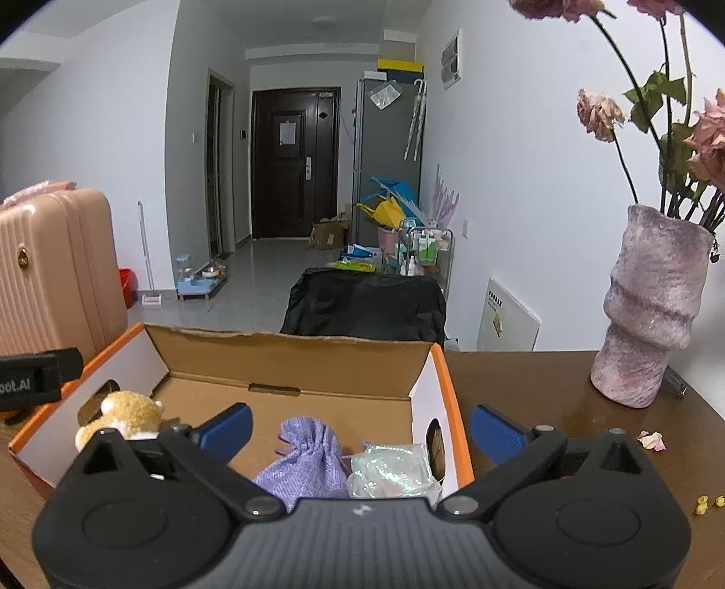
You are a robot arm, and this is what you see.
straight-line distance the table at pixel (544, 384) to the mottled mauve vase at pixel (651, 311) ... 16.8 cm
the mottled mauve vase at pixel (651, 311) vs the crinkled iridescent bag at pixel (394, 472) farther ... The mottled mauve vase
the table at pixel (544, 384) camera distance ... 38.3 cm
depth of the lilac drawstring pouch at pixel (308, 461) ... 21.8 cm
distance from the surface at (272, 396) to the lilac drawstring pouch at pixel (308, 461) ... 14.2 cm
